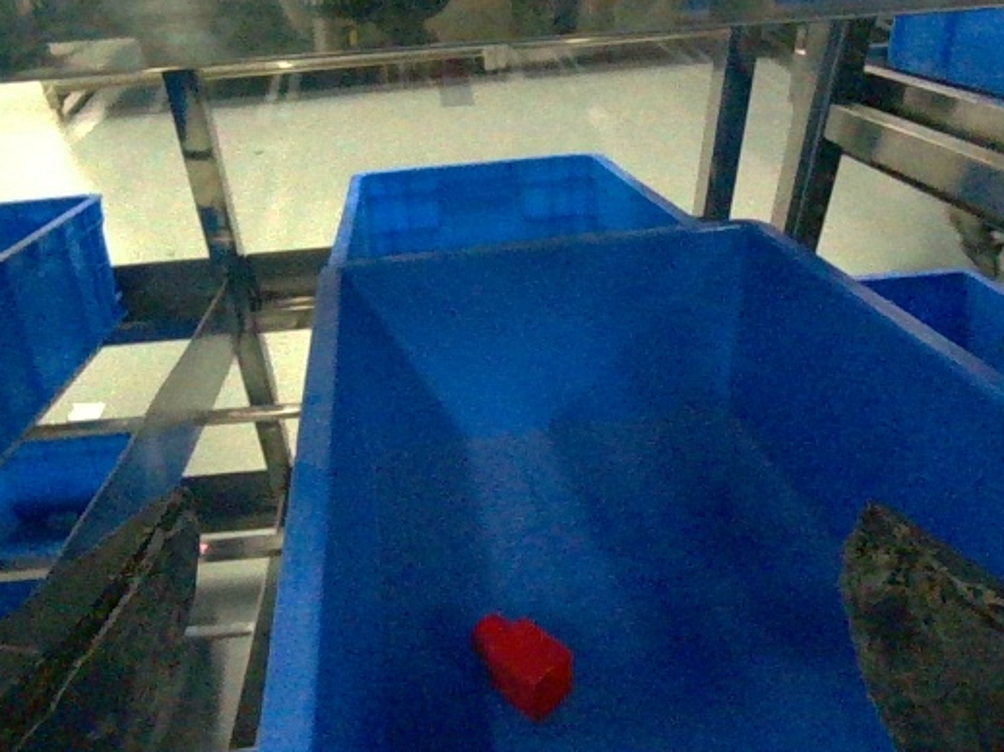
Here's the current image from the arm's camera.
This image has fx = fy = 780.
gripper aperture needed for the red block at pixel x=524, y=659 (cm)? 4.1 centimetres.
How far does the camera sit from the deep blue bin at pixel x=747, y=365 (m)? 0.634 metres.
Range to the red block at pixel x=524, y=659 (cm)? 41.5 centimetres.
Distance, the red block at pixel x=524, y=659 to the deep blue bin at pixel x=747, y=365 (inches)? 13.3 inches.
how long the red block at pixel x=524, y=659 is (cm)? 6.2 centimetres.
